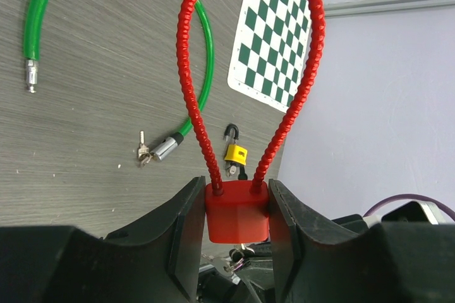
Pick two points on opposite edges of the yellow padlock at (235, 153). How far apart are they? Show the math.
True size ≈ 4.7 cm
Edge pixels: (226, 151), (247, 156)
Size in the image = √((247 − 226)² + (156 − 151)²) = 22 px
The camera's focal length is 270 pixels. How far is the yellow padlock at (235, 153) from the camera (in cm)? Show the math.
Distance = focal length × true size / size in the image = 270 × 4.7 / 22 = 57.7 cm
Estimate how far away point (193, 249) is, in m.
0.11
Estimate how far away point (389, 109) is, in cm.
71.2
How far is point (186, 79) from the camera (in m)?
0.12
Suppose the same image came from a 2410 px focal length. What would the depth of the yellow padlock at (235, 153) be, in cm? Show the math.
Distance = focal length × true size / size in the image = 2410 × 4.7 / 22 = 514.9 cm
